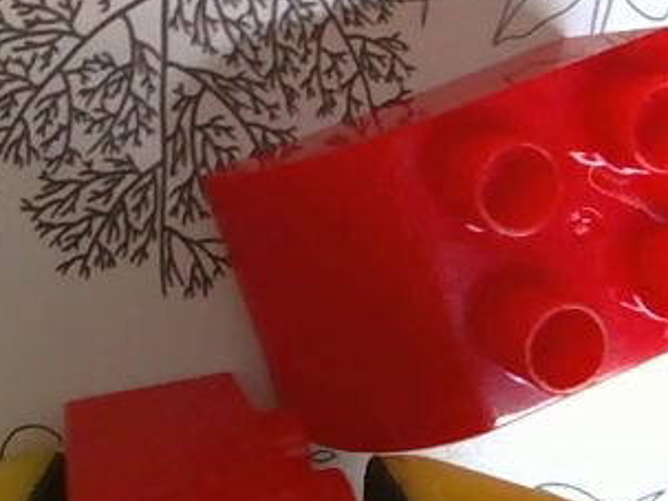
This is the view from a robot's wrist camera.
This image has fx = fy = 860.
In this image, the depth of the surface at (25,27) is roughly 8.6 cm.
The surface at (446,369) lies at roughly 8.7 cm from the camera.
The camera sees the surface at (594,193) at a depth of 8.8 cm.
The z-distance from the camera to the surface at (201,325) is 9.8 cm.
